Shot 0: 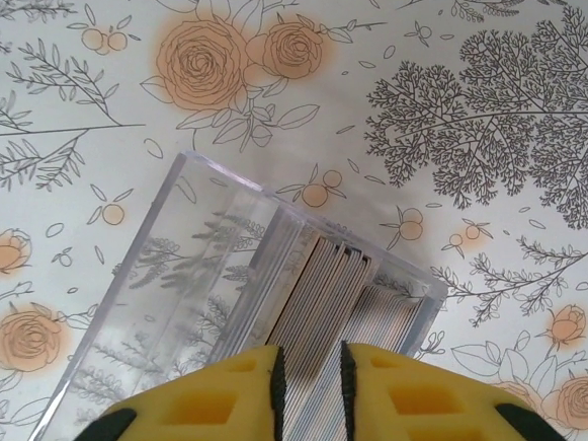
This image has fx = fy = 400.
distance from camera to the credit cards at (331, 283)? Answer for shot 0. 13.0 centimeters.
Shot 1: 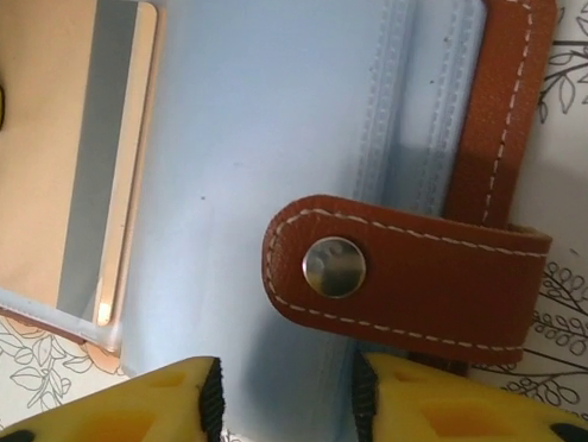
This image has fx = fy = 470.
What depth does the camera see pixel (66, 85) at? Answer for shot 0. 17.4 centimeters.
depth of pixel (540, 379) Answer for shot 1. 8.7 centimeters.
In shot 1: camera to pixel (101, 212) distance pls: 12.2 centimeters.
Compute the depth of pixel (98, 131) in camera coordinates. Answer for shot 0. 17.5 centimeters.
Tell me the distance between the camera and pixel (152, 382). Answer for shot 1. 7.8 centimeters.
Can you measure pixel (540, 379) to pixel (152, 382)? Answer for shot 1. 7.0 centimeters.
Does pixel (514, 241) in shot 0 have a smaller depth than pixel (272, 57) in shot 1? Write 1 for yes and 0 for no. 0
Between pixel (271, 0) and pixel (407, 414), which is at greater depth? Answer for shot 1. Pixel (271, 0).
